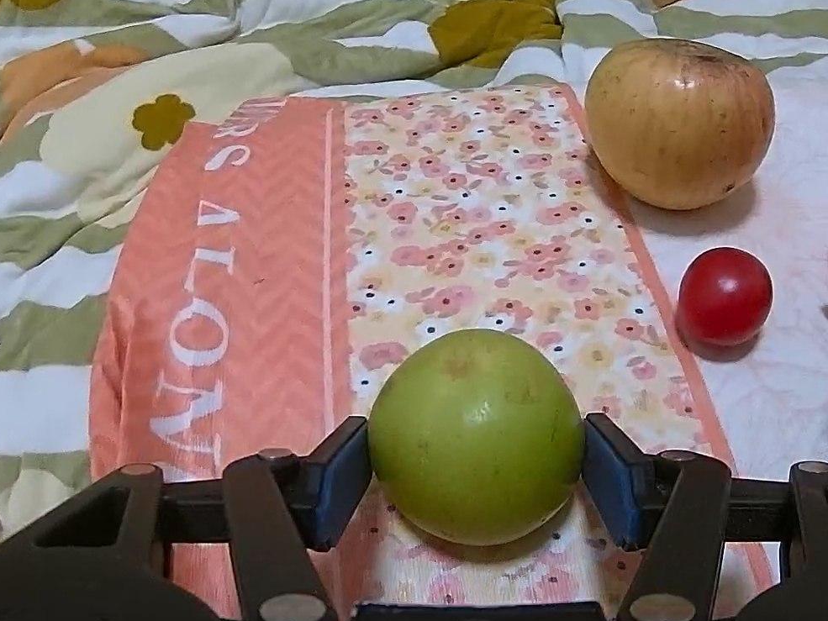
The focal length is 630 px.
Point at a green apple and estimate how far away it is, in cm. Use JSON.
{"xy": [476, 439], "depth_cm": 12.7}
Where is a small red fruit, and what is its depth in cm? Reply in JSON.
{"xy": [728, 284], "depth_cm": 18.3}
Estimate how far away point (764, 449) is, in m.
0.17
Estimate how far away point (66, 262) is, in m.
0.48
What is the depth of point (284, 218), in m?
0.23
